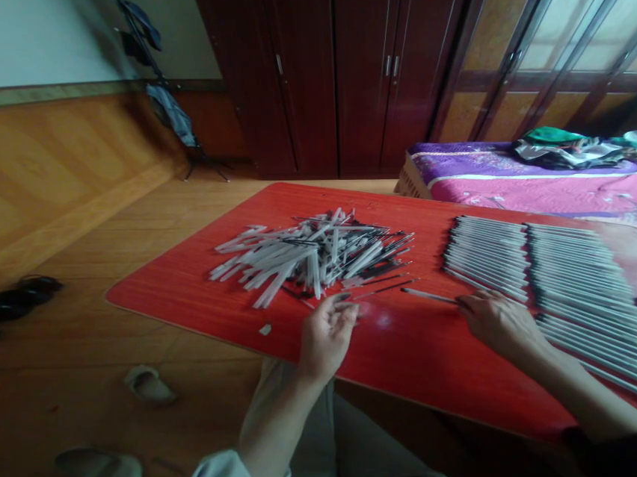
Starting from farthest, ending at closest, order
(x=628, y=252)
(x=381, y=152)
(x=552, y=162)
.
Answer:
(x=381, y=152), (x=552, y=162), (x=628, y=252)

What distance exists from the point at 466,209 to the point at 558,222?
0.21 metres

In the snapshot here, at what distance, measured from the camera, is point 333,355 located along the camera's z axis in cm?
27.4

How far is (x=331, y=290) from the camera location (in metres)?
0.41

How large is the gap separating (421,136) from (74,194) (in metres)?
2.48

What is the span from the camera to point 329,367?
270mm

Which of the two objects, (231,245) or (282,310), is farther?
(231,245)

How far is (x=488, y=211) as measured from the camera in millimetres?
540

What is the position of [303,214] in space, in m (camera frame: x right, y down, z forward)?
(-0.034, -0.082, 0.595)

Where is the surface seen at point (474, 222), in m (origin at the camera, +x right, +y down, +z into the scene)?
(0.366, -0.049, 0.497)

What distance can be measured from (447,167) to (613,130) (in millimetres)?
1713

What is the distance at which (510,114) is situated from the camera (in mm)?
1435

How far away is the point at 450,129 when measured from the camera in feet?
5.22

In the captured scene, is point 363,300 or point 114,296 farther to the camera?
point 114,296

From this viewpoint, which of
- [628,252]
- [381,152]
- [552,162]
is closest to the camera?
[628,252]

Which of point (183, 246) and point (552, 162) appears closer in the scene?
point (183, 246)

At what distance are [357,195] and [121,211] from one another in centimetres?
207.3

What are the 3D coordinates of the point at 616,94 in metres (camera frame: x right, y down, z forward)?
(1.907, -1.224, 1.131)

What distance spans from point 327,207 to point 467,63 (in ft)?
5.57

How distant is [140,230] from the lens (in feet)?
5.71

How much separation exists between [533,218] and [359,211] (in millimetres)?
432

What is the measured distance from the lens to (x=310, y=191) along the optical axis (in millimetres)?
695

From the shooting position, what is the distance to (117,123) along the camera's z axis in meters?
1.83
